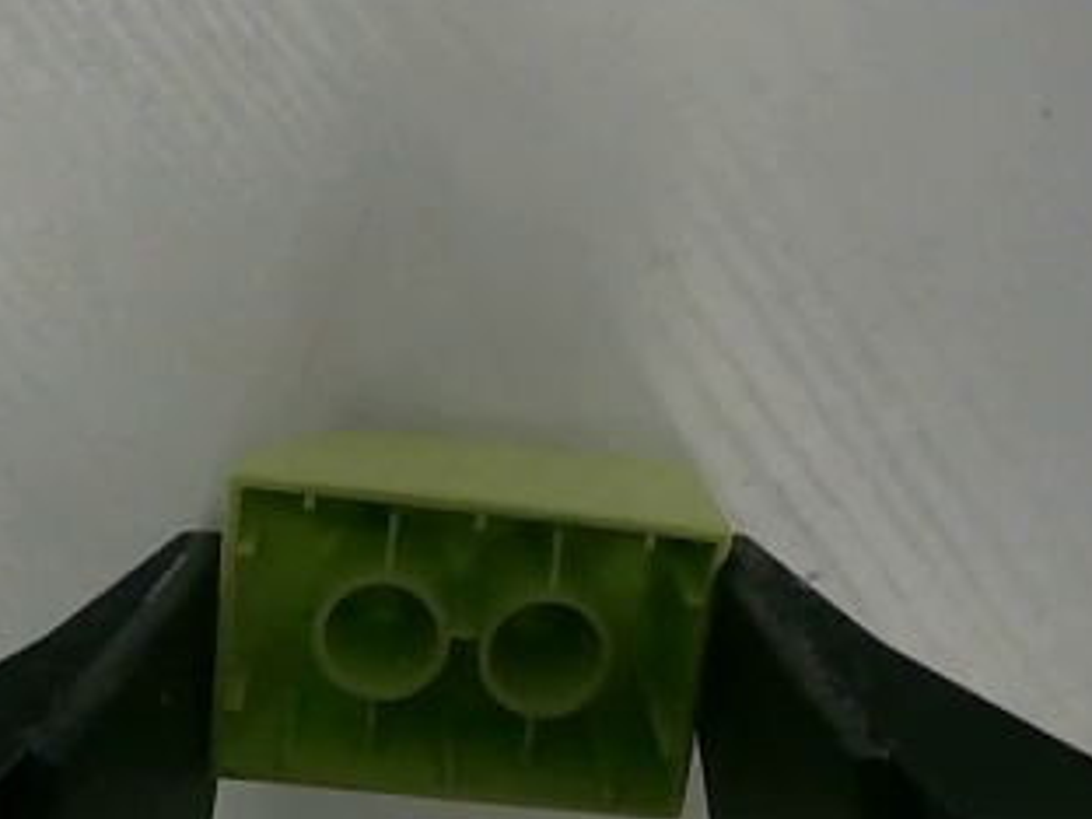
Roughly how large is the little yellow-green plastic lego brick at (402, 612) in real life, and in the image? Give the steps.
Real span ≈ 4.5 cm
Edges: (226, 596), (700, 641)
Span in pixels = √((700 - 226)² + (641 - 596)²) = 476 px
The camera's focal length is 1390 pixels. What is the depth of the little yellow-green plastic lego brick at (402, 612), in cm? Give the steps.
Distance = focal length · real span / span in pixels = 1390 · 4.5 / 476 = 13.1 cm
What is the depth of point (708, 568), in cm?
12.9
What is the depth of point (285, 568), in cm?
13.2
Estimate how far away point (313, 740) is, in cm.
13.4
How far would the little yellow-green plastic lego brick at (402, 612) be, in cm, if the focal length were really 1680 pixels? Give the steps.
Distance = focal length · real span / span in pixels = 1680 · 4.5 / 476 = 15.9 cm
